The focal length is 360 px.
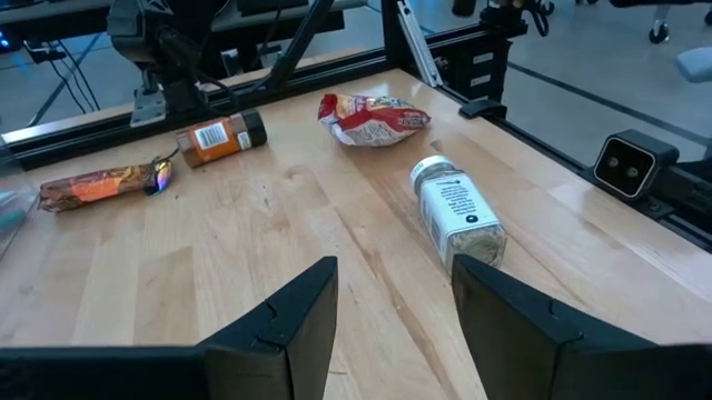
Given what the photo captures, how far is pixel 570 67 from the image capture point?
2.489 m

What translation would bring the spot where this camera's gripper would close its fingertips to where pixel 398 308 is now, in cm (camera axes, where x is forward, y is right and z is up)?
(15.4, 1.9, -5.7)

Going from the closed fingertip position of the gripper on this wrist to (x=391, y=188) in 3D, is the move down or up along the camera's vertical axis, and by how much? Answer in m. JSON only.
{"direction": "up", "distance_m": 0.035}

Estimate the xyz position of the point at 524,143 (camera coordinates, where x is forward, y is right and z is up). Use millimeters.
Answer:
(408, 188, 68)

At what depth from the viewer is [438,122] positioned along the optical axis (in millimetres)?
467

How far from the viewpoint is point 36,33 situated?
30.18 inches

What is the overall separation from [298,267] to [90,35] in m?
0.840

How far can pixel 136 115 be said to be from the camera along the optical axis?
21.61 inches

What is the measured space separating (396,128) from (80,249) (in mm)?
341

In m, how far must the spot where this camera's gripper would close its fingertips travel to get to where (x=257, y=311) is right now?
0.049

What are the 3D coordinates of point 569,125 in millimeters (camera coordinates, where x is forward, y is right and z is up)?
(1942, 1140, 428)

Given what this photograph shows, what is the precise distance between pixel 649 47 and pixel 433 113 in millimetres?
3084

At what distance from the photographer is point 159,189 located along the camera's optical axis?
1.370 ft

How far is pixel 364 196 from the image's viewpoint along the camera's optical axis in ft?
1.206

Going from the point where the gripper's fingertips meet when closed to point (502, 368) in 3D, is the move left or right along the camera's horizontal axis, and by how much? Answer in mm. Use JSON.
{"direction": "right", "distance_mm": 21}

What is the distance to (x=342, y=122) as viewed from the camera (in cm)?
37.5

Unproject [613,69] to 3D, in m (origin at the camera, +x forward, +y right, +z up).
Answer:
(2.392, 1.708, 0.903)

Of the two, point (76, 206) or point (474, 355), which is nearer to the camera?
point (474, 355)

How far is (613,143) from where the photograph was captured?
31.1 cm

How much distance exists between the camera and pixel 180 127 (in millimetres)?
544

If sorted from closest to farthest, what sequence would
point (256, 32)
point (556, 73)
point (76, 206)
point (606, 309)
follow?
point (606, 309)
point (76, 206)
point (256, 32)
point (556, 73)

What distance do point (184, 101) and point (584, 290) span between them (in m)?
0.557

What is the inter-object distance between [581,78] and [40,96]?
4501 mm

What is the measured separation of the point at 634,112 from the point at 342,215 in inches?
89.21

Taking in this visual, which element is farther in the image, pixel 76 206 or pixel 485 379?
pixel 76 206

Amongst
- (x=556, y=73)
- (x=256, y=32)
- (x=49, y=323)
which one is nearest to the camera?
(x=49, y=323)

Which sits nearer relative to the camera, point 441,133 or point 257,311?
point 257,311
